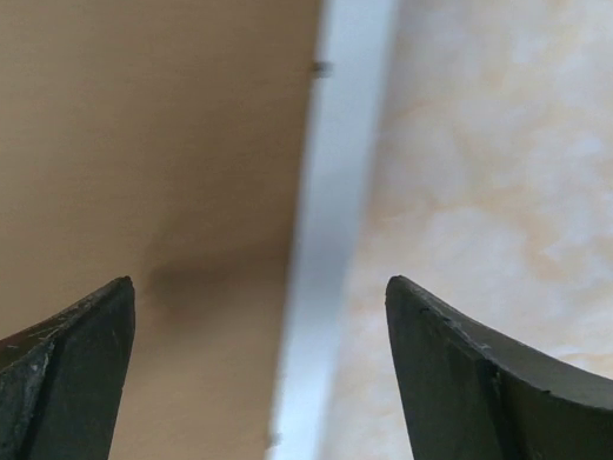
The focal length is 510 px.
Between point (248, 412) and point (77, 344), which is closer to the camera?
point (77, 344)

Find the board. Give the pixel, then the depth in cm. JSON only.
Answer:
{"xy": [11, 108], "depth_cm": 14.0}

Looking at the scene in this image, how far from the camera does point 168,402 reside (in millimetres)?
192

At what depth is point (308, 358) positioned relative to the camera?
205 millimetres

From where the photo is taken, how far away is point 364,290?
0.648ft

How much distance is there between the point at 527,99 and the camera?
0.179m

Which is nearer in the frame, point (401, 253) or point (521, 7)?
point (521, 7)

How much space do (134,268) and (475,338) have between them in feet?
0.366

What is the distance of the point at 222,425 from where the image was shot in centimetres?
20.6

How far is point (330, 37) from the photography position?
0.160 m

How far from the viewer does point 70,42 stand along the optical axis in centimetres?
13.8

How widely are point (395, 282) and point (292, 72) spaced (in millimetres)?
72

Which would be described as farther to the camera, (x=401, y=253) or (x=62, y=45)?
(x=401, y=253)

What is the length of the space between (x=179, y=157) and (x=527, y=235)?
13.4 cm

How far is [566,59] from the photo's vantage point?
17.6 cm

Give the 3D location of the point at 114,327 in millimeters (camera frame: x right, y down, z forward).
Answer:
(-48, 24, 125)

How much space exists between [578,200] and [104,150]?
6.74 inches

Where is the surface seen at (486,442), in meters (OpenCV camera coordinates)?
(0.029, 0.034, 0.084)
